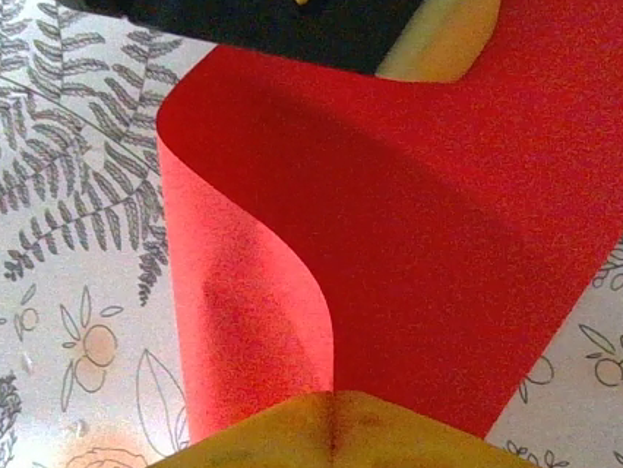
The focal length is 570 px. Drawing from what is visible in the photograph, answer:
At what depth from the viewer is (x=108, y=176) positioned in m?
0.151

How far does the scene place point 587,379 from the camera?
110 mm

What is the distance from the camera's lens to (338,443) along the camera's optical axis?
0.074 m

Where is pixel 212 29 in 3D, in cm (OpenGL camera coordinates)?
(-1.3, 2.7, -7.4)

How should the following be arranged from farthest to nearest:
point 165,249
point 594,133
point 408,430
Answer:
point 165,249
point 594,133
point 408,430

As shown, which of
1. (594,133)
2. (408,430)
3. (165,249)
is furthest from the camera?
(165,249)

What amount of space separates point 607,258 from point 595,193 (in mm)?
13

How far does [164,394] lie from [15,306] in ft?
0.173

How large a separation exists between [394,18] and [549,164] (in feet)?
0.151

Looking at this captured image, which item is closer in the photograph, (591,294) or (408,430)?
(408,430)

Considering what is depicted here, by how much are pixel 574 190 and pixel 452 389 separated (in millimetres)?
45

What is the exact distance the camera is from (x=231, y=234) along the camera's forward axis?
126 mm

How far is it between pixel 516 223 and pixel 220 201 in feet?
0.206

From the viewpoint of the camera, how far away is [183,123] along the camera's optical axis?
130 mm

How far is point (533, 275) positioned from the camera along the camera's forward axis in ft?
0.359

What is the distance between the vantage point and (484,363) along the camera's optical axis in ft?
0.366

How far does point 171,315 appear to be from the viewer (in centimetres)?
14.3

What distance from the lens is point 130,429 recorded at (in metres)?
0.145

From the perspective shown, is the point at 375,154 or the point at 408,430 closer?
the point at 408,430

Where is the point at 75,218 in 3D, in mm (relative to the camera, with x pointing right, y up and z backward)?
(-63, 4, -154)

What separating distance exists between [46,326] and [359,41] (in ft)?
0.392

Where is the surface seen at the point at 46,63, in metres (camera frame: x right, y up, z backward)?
(-0.075, 0.048, -0.160)
